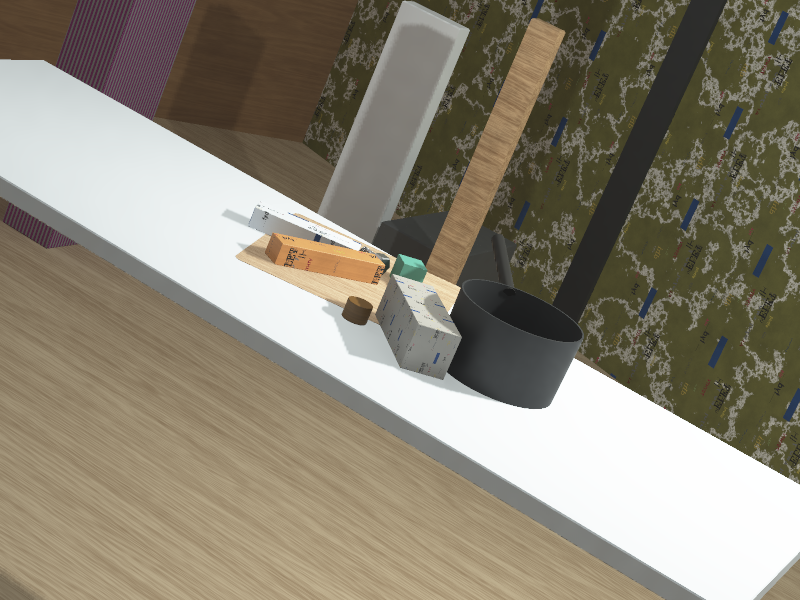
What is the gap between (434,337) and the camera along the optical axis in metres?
2.494

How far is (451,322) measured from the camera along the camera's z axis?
254.5cm

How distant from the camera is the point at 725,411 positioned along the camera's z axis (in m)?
5.445

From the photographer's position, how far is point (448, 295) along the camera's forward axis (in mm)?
2914

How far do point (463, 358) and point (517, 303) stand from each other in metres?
0.192

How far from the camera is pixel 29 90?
10.044 ft

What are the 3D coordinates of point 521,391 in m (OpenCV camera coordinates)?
(0.179, 0.135, 2.536)

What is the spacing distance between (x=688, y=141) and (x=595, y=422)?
315.1 cm

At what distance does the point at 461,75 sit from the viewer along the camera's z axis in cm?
639.5

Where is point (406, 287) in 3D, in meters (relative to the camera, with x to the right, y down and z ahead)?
(0.010, -0.019, 2.616)

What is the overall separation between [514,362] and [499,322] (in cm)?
6.4

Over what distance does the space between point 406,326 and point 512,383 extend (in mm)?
177

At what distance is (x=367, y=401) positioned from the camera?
2.353 meters

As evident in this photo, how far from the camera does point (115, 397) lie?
412.5cm

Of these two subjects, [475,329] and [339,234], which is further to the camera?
[339,234]

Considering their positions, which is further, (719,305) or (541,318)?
(719,305)

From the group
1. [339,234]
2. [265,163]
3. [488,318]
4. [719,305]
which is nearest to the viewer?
[488,318]
